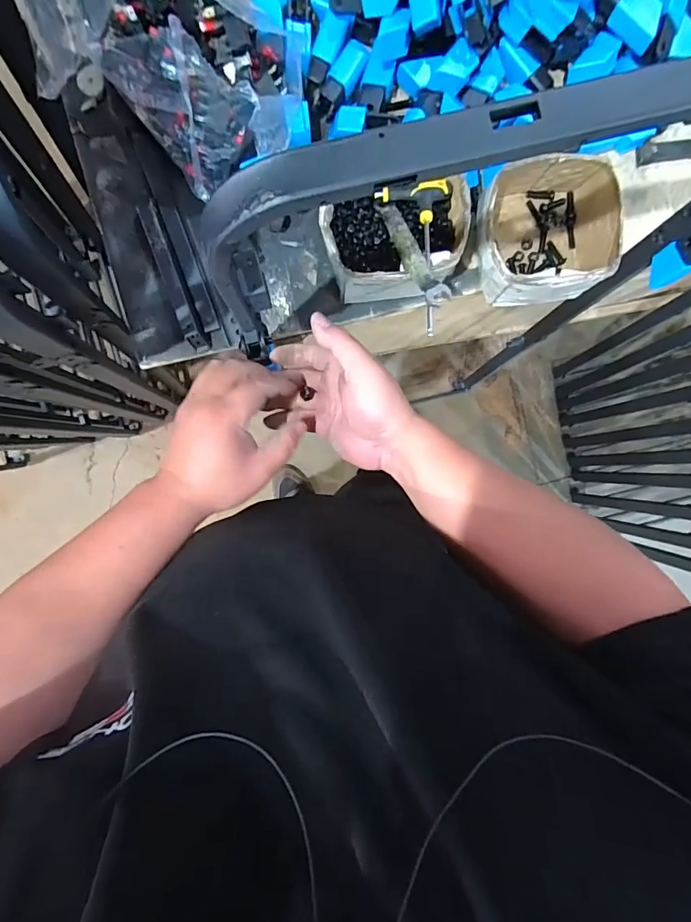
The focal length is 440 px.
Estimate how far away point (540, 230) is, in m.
0.498
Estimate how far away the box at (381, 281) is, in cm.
52.5
